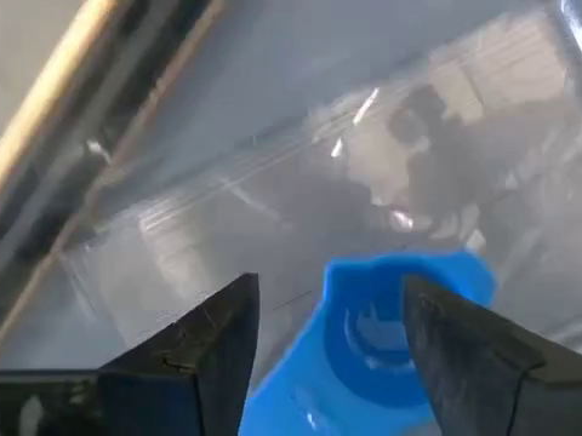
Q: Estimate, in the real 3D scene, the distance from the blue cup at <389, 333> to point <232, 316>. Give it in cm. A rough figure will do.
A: Around 7 centimeters, point to point.
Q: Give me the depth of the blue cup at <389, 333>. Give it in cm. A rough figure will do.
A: The depth is 13 centimeters.
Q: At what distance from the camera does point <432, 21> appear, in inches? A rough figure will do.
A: Somewhere near 5 inches.
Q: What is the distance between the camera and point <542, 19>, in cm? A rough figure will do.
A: 13 centimeters or so.
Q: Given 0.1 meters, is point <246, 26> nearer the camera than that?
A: No.
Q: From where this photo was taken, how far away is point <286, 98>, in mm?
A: Roughly 137 millimeters.
